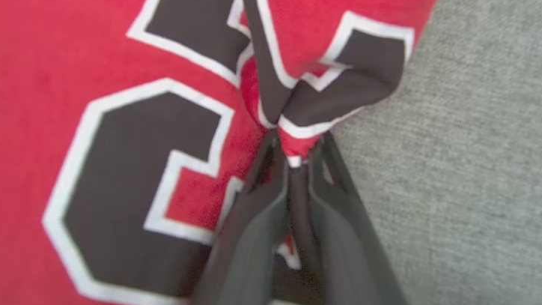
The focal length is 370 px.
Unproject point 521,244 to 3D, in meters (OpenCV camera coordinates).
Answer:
(0.060, 0.022, 0.090)

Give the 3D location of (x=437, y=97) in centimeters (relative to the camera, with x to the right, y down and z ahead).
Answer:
(4.1, -1.3, 8.9)

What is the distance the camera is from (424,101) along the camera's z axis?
0.09 metres

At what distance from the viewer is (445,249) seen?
0.299ft

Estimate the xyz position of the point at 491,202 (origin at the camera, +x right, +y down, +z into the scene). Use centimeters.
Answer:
(5.3, 1.2, 9.0)

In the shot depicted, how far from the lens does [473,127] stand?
0.291ft

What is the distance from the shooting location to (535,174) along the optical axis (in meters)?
0.09

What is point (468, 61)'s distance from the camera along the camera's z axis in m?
0.09

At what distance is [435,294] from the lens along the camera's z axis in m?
0.09

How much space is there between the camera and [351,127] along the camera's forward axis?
90mm

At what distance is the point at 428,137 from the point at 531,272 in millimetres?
41

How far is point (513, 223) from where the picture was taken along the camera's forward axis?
0.09m

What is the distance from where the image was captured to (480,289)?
0.09 meters
